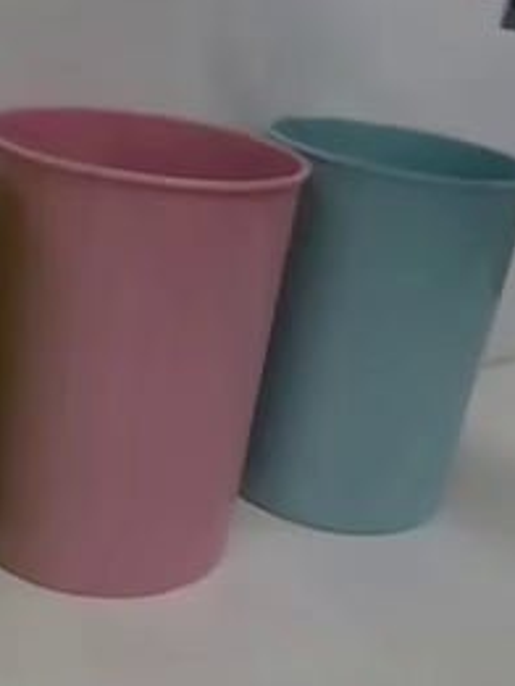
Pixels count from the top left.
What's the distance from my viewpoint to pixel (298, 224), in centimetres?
55.6

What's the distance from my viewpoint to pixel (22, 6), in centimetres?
55.3

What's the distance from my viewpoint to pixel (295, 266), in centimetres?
56.3

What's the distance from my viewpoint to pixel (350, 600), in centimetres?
54.6

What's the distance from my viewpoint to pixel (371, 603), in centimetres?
54.5

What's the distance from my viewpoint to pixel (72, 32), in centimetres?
57.5

